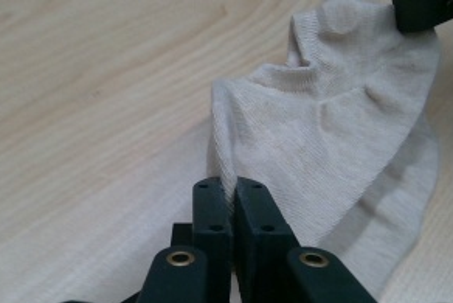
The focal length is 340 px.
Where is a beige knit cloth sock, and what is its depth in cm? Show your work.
Position in the image: (323, 134)
Opposite edges: (265, 65), (433, 185)
Apparent size = √((433 − 265)² + (185 − 65)²) = 206 px
Physical size ≈ 11.0 cm
Depth = focal length × physical size / apparent size = 340 × 11.0 / 206 = 18.2 cm
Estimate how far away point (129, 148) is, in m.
0.19
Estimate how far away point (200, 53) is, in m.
0.23
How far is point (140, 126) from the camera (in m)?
0.20
